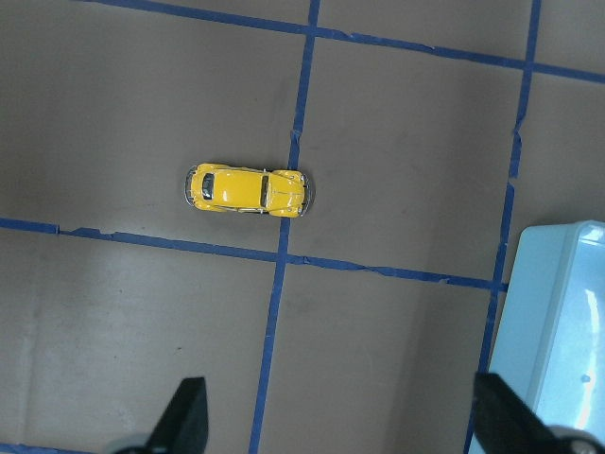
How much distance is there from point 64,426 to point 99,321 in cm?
12.0

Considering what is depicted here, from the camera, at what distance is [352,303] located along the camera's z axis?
474 mm

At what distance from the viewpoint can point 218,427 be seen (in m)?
0.47

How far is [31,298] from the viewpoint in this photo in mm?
454

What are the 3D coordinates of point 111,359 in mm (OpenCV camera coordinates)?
(-209, 144, 463)

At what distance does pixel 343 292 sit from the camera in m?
0.47

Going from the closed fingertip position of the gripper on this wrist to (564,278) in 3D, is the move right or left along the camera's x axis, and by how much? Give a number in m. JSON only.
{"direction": "right", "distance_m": 0.215}

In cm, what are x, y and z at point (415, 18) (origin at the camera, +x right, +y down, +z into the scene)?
(11.3, -21.7, 46.1)

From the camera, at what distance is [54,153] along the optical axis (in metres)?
0.45

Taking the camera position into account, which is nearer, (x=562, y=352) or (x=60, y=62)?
(x=60, y=62)

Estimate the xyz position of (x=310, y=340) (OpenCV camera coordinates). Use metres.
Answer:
(0.003, 0.126, 0.474)

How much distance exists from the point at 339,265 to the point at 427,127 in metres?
0.18

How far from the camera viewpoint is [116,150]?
45.1 cm

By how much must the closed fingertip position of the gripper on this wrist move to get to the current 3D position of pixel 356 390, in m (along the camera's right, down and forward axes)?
(0.043, 0.122, 0.320)

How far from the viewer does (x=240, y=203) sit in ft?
1.40

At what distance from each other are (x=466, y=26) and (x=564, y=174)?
194mm

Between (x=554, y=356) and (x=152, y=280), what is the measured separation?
1.479 feet

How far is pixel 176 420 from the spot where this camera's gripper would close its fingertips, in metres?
0.06

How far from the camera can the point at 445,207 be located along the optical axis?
1.557 feet

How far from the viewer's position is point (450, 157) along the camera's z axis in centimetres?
47.2

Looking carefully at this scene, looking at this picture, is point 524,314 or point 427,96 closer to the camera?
point 524,314

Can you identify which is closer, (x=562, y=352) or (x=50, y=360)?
(x=50, y=360)

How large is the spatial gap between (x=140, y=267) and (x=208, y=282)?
0.238 ft

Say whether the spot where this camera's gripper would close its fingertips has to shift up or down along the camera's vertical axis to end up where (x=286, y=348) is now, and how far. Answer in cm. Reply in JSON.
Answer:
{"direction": "down", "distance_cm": 7.4}

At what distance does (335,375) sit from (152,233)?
24.8 cm
